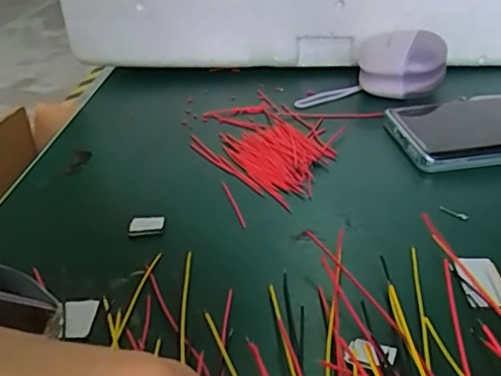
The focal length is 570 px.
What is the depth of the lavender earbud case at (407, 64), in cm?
39.9
